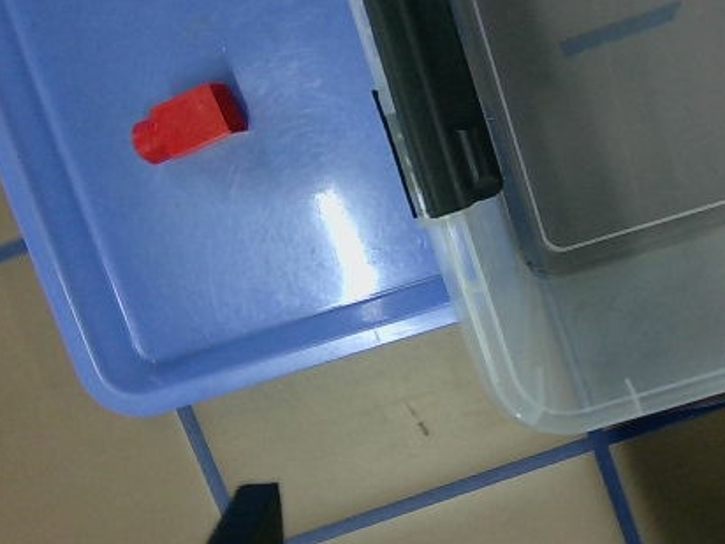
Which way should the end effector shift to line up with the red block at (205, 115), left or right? Left.
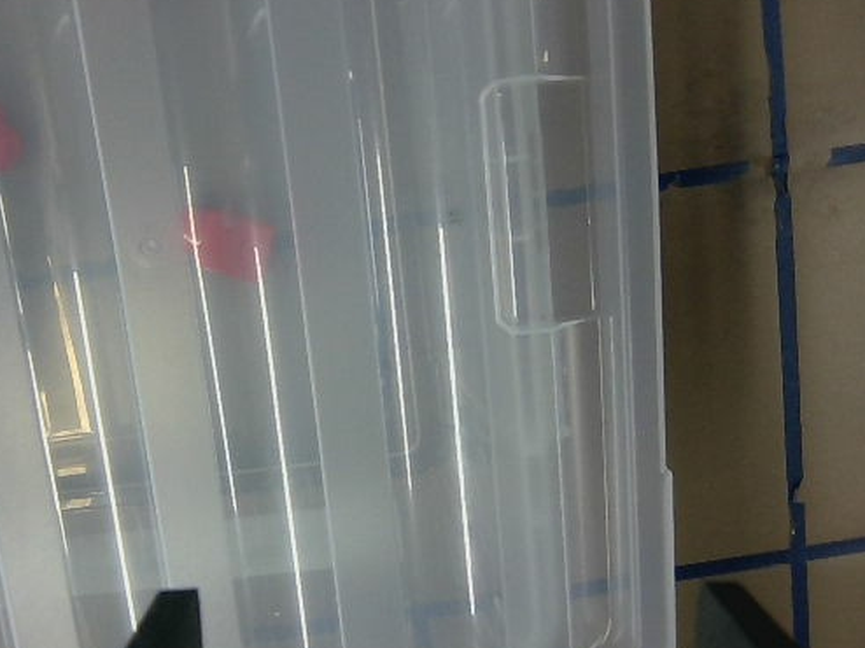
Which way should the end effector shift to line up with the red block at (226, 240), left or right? Left.
